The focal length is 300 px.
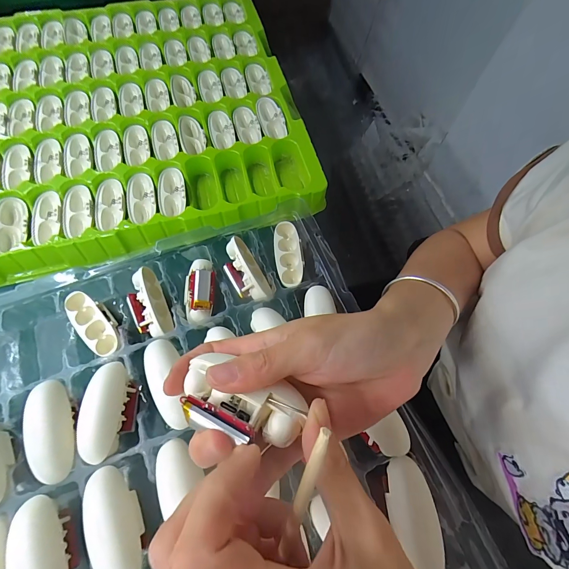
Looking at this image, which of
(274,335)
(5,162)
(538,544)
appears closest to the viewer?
(274,335)

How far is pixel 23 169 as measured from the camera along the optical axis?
32.1cm

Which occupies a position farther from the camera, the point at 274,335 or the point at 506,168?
the point at 506,168

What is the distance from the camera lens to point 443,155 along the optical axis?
721 mm

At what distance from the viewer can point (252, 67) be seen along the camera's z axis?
0.396m

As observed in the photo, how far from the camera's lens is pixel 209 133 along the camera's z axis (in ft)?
1.145

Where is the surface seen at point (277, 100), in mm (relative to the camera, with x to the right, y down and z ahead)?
(-8, -221, 361)

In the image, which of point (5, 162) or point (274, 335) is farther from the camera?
point (5, 162)

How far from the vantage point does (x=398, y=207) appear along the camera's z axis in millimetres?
891

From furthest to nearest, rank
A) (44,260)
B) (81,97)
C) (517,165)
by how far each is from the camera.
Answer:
(517,165), (81,97), (44,260)

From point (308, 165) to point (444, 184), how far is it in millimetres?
567

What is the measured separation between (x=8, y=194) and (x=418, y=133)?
114.1 cm

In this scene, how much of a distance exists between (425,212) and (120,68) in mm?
746

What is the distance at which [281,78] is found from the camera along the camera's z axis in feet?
1.212

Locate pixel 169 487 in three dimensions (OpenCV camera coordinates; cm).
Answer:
(-7.3, 13.0, 19.3)

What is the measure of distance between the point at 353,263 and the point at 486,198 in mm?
459

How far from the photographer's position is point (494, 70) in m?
0.540

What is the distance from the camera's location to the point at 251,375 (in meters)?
0.135

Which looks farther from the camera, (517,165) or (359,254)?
(359,254)

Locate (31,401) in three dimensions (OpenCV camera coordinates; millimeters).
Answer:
(-175, 81, 209)

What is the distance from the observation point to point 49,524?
0.632 feet

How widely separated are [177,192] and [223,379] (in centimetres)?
23.6

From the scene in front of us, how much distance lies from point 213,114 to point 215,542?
0.393 meters
